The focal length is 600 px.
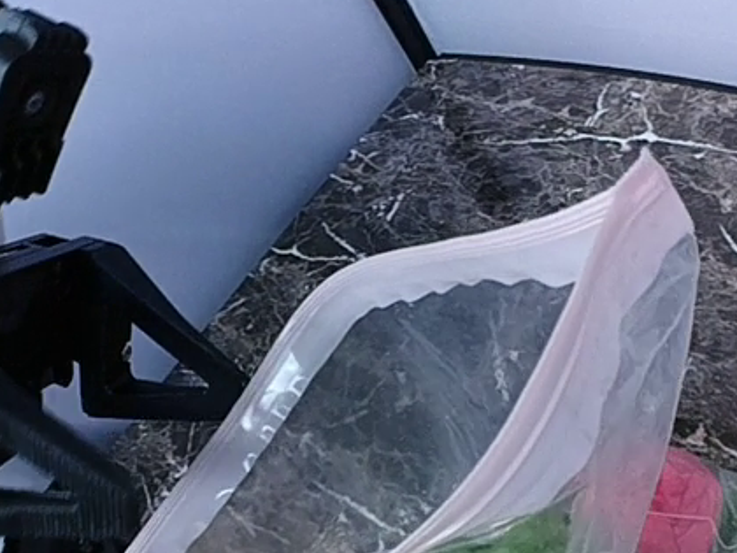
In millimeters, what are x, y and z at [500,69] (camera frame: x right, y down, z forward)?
(165, -255, 703)

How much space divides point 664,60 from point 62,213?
65.6 centimetres

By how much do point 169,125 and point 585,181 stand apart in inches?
17.11

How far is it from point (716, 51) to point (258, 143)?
20.58 inches

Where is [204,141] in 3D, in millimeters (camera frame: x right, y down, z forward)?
(-183, -154, 651)

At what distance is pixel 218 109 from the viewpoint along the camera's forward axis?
0.65m

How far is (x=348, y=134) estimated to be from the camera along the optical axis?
78.0 centimetres

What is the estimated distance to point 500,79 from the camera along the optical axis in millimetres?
692

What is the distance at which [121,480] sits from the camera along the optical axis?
0.404ft

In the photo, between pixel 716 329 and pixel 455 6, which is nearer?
pixel 716 329

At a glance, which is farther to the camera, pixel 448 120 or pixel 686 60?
pixel 448 120

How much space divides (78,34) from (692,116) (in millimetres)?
550

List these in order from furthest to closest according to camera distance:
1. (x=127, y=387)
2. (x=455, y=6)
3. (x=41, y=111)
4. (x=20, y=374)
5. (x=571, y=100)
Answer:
(x=455, y=6) → (x=571, y=100) → (x=127, y=387) → (x=20, y=374) → (x=41, y=111)

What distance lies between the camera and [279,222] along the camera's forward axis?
0.74 metres

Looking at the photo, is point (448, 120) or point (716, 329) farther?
point (448, 120)

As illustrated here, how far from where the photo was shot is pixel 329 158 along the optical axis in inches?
30.17

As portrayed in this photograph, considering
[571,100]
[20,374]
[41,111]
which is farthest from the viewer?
[571,100]

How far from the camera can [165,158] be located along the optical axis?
0.62 meters

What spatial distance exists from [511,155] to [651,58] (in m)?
0.20

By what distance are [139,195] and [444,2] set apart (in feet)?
1.50

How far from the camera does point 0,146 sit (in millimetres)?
141

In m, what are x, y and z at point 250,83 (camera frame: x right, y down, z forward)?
(-0.136, -0.228, 0.674)

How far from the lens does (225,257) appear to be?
0.70 meters
